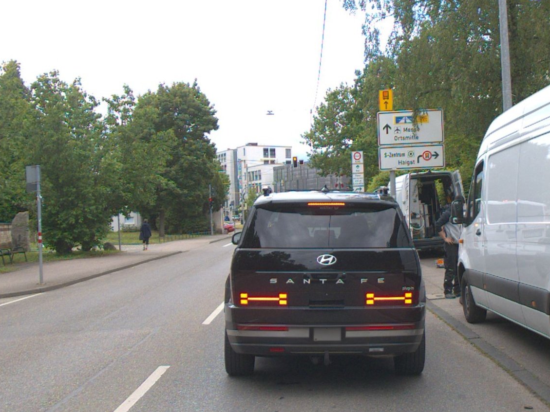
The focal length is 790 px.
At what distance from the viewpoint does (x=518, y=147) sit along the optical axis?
8076mm

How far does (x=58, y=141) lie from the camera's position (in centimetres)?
3282

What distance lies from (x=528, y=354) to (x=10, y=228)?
4354cm

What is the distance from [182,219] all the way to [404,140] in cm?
5164

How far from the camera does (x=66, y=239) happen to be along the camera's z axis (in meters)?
33.9

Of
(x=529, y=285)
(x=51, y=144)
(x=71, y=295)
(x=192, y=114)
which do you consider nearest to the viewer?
(x=529, y=285)

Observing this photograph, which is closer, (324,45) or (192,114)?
(324,45)

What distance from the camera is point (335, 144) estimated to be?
6343 cm

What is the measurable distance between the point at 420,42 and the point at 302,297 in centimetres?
1719

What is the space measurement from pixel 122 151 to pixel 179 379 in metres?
29.9

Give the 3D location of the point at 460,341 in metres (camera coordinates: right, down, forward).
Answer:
(2.24, 1.56, 9.38)

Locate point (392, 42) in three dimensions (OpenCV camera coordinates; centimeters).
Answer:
(390, -519, 2594)

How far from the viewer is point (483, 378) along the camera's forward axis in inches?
285

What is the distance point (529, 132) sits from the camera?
25.2 feet

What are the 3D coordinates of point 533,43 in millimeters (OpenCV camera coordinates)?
(6636, -3997, 19839)

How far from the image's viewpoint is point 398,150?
23.9 metres

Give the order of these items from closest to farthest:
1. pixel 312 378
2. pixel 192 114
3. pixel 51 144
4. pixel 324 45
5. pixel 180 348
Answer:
pixel 312 378, pixel 180 348, pixel 324 45, pixel 51 144, pixel 192 114

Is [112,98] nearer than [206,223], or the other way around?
[112,98]

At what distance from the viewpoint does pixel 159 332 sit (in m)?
10.5

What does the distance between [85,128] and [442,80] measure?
18.7m

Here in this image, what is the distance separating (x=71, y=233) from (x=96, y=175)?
2629 millimetres

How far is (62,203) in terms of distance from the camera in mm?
34091

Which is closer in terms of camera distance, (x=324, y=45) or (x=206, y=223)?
(x=324, y=45)
